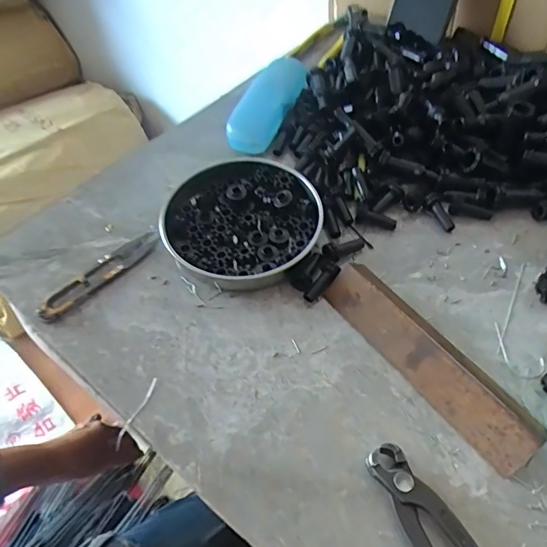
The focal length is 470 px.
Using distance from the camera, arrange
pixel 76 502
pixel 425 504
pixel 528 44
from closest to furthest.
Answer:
pixel 425 504 → pixel 528 44 → pixel 76 502

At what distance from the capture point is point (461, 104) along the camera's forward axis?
473 millimetres

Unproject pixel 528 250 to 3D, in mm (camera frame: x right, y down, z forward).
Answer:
(231, -21, 425)

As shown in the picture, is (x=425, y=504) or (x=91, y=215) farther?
(x=91, y=215)

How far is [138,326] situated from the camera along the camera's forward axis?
390mm

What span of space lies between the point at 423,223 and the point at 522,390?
17.4cm

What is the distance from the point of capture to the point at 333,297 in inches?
15.40

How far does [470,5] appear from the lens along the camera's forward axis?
0.604m

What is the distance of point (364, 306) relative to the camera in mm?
377

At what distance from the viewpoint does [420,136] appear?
1.596 feet

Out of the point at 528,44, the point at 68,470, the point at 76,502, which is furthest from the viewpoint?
the point at 76,502

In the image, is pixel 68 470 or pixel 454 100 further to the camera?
pixel 68 470

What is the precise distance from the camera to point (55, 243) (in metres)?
0.450

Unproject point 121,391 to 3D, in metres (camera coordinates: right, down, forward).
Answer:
(-0.115, 0.089, 0.357)

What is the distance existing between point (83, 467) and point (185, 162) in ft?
1.186

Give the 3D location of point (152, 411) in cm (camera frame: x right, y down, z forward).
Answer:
(-8.9, 10.1, 34.5)

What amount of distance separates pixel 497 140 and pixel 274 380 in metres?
0.326

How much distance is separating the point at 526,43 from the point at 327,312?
1.552 ft

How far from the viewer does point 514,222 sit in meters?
0.444

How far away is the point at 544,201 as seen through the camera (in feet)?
1.446

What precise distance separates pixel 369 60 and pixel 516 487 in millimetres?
480

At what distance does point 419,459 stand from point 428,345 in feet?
0.258
